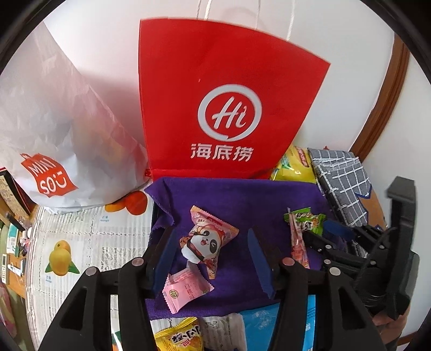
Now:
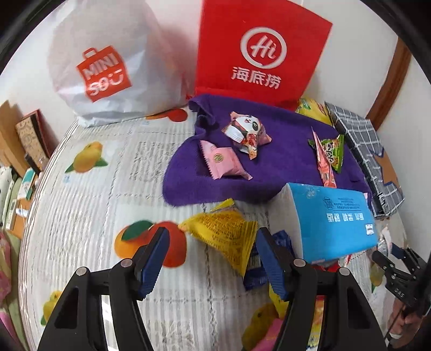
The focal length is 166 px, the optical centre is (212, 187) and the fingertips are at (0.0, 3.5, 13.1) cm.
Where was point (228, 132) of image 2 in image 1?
[184, 251]
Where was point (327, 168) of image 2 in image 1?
[301, 254]
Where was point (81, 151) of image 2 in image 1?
[52, 251]
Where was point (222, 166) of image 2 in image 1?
[178, 302]
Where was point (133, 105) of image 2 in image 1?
[87, 201]
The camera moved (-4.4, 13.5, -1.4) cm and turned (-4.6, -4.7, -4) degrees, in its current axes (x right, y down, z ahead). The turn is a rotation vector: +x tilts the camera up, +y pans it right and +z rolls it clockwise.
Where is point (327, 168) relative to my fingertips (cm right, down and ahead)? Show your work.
Match in image 1: (301, 254)
Lens distortion: too large to triangulate
Depth by eye ≈ 23.8 cm
Right of the camera ≈ 20.1 cm
Down from the camera ≈ -3.3 cm
From the fingertips = (right, down, depth) - fingertips = (20.1, -3.3, 23.8) - (0.0, 3.5, 13.1) = (20.1, -6.8, 10.7) cm
Between the fingers? no
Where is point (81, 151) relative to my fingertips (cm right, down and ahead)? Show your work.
Match in image 1: (52, 251)
Lens distortion: too large to triangulate
Depth by eye ≈ 21.3 cm
Right of the camera ≈ -22.6 cm
Down from the camera ≈ -6.1 cm
From the fingertips = (right, down, depth) - fingertips = (-22.6, -6.1, 21.3) - (0.0, 3.5, 13.1) = (-22.6, -9.6, 8.2) cm
Between the fingers? no
